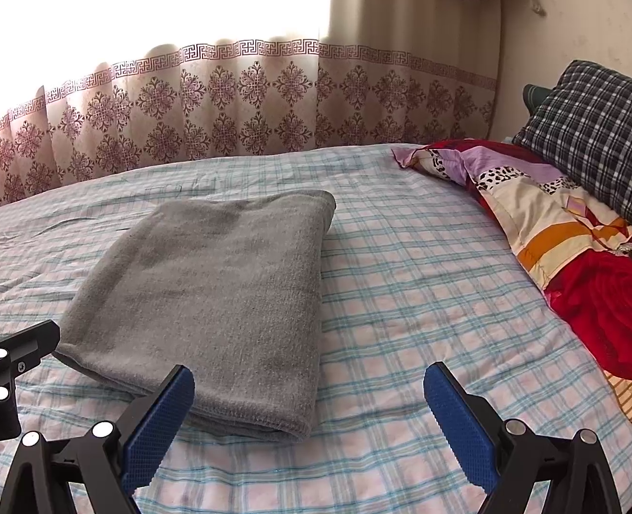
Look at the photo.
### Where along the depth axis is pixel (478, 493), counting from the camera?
roughly 0.120 meters

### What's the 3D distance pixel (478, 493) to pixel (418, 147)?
roughly 0.684 meters

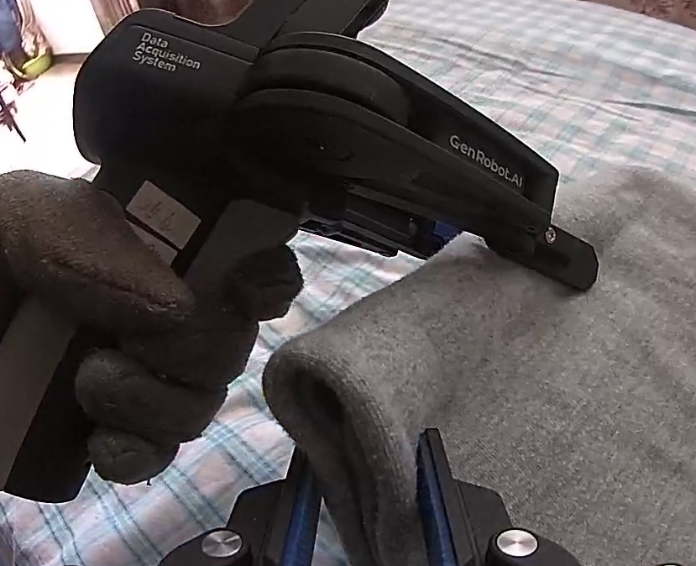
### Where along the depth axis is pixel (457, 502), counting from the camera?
roughly 0.082 meters

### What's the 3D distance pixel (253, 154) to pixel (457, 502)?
roughly 0.083 meters

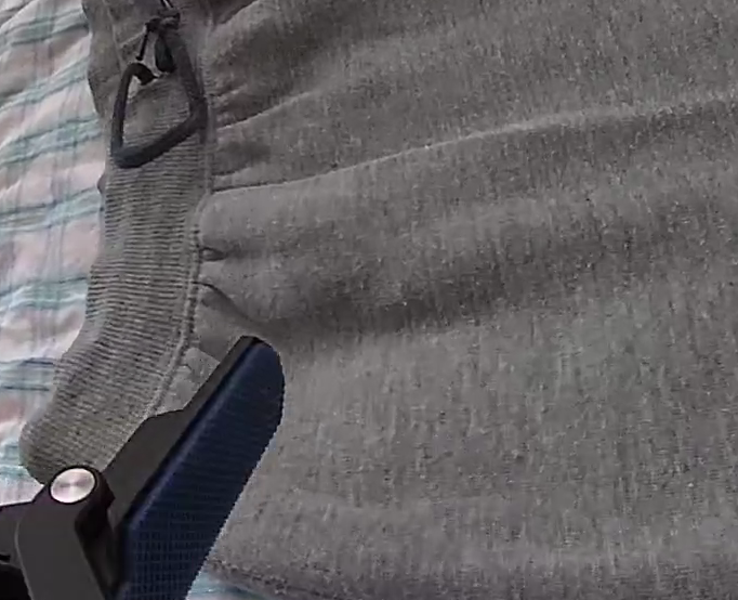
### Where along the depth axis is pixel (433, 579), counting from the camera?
roughly 0.123 meters

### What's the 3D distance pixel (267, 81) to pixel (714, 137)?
roughly 0.143 meters

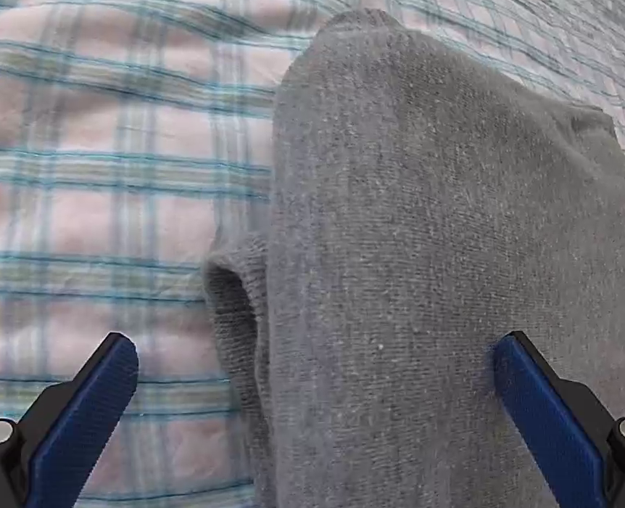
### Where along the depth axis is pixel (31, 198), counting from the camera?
roughly 0.113 meters

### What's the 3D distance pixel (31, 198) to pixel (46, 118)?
roughly 0.027 meters

